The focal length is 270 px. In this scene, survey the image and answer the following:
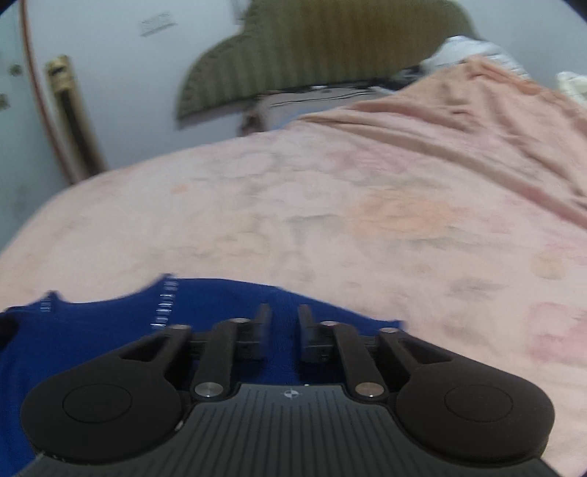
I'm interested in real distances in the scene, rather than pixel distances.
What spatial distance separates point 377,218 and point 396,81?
0.89 m

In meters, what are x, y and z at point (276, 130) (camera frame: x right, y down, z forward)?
(-0.029, -0.237, 0.524)

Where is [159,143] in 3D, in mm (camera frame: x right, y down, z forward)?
(-670, -527, 1211)

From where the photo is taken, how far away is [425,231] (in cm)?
21.9

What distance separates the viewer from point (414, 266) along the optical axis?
0.19 metres

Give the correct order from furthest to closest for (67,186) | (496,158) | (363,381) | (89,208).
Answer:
(67,186) > (89,208) > (496,158) > (363,381)

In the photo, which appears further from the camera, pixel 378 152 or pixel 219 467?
pixel 378 152

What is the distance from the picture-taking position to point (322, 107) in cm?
79.1

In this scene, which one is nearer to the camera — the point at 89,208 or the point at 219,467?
the point at 219,467

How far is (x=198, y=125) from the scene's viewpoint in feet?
3.96

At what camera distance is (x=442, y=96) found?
1.461 ft

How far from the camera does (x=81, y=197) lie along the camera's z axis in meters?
0.49

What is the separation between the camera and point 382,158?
33.6cm

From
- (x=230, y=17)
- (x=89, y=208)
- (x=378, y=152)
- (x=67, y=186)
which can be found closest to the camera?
(x=378, y=152)

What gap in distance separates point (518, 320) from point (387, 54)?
1460 mm

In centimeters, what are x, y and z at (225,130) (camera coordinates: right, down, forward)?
(-32.7, -58.1, 125.1)

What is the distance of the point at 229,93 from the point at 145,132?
469 millimetres

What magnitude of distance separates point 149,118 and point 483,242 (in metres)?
1.42

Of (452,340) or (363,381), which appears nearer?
(363,381)

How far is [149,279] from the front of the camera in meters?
0.24

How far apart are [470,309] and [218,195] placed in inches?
12.03

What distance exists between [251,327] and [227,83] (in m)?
1.30

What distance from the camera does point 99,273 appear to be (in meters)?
0.26
